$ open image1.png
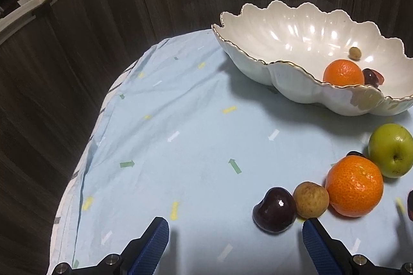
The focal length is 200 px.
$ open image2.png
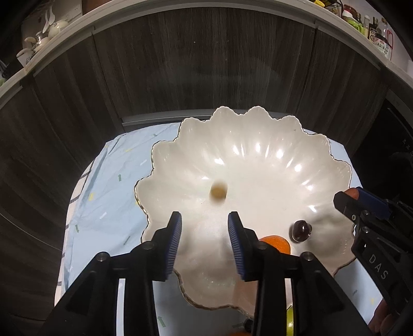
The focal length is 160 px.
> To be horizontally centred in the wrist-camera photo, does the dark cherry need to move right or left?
left
